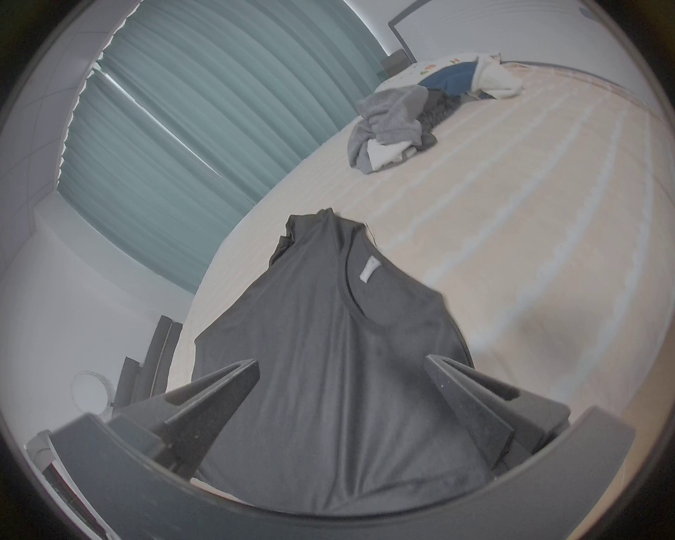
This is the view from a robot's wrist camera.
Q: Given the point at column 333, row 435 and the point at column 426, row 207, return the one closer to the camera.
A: The point at column 333, row 435 is nearer the lens.
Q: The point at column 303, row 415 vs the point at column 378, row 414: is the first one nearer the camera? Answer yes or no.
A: No.
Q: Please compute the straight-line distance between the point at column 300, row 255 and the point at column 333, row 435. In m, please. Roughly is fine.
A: Just about 0.29 m.
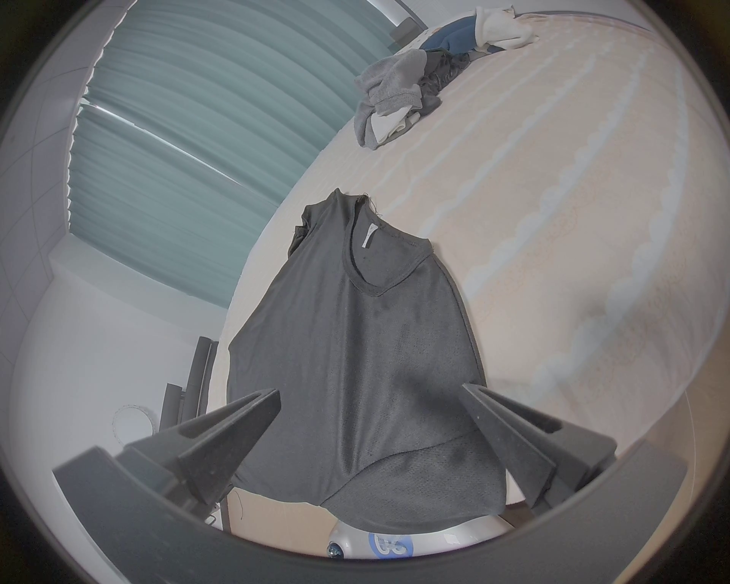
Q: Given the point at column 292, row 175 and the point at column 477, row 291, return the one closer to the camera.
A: The point at column 477, row 291 is nearer the lens.
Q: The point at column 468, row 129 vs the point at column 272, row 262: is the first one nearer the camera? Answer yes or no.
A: Yes.
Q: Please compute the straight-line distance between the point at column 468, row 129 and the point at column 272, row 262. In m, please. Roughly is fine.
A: Just about 0.60 m.
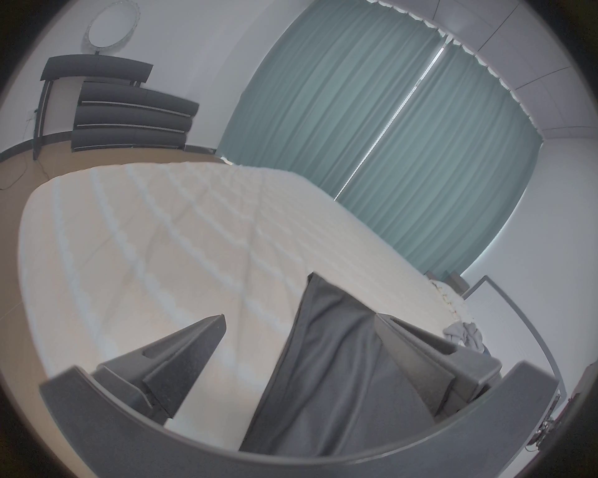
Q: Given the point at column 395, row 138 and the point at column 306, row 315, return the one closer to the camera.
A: The point at column 306, row 315 is nearer the lens.
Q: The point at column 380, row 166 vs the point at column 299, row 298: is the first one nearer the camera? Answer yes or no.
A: No.
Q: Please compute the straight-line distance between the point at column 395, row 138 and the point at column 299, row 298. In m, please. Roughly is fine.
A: Just about 1.67 m.
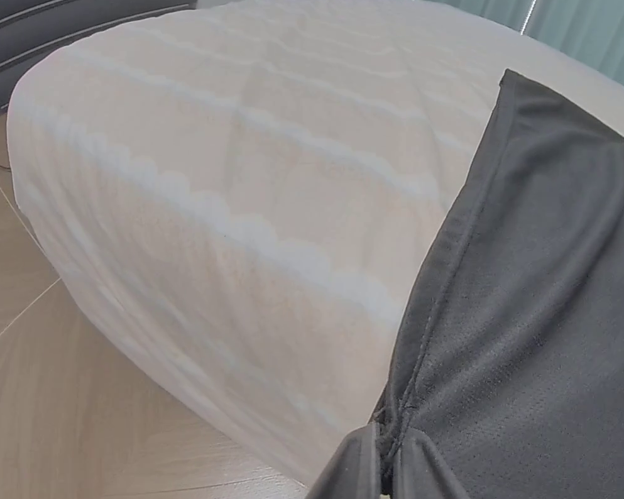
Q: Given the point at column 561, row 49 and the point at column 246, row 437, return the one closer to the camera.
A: The point at column 246, row 437 is nearer the lens.
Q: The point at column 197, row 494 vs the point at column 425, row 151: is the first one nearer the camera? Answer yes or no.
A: No.
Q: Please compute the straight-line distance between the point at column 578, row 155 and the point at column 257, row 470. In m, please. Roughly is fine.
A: Just about 0.55 m.
